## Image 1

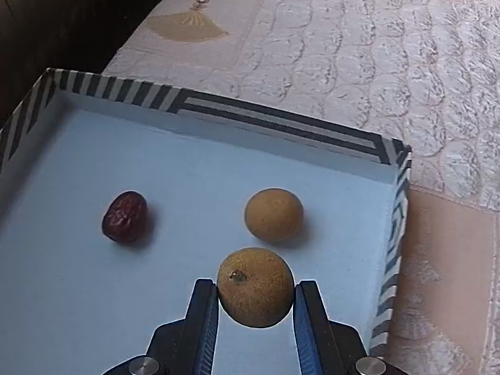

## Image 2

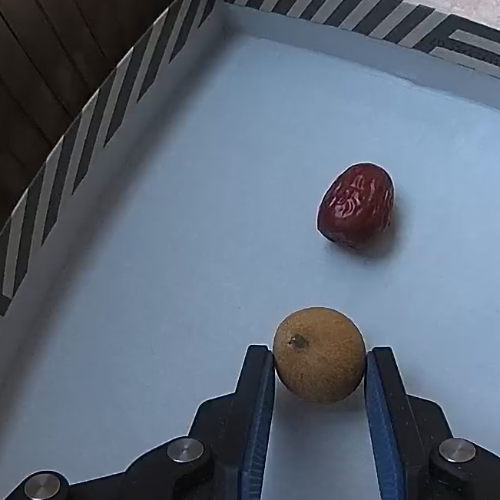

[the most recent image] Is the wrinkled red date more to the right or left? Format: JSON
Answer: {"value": "right"}
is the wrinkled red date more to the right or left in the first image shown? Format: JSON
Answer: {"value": "left"}
